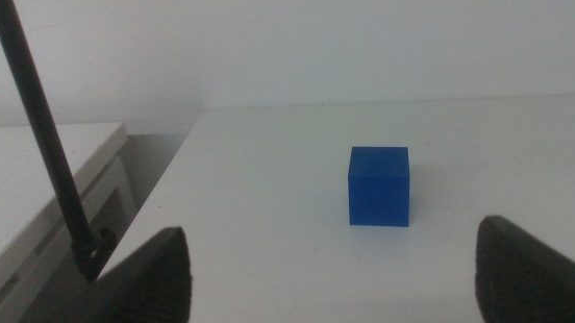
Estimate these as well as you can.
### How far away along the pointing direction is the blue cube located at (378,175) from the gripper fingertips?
Around 248 mm

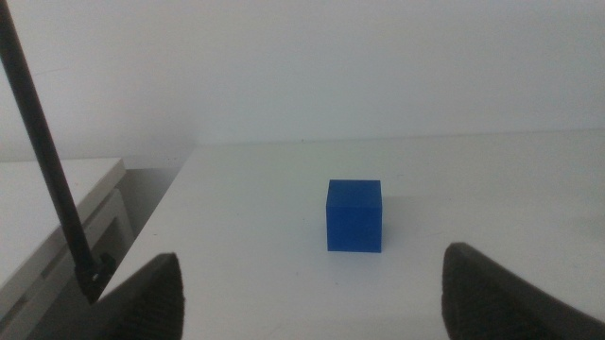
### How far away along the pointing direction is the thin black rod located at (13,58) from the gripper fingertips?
Around 286 mm

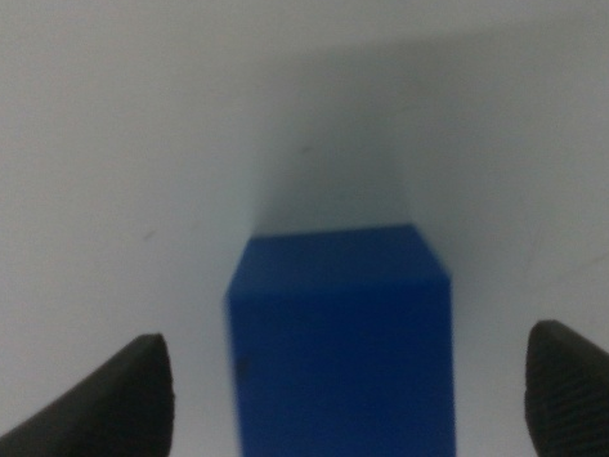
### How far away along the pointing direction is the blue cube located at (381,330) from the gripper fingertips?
Around 27 mm

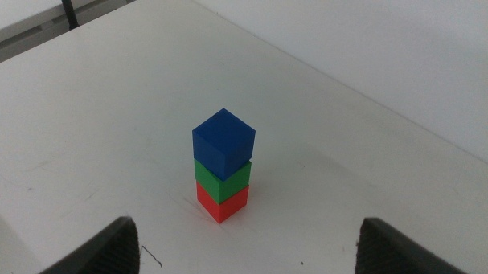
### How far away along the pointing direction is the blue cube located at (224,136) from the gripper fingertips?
Around 268 mm

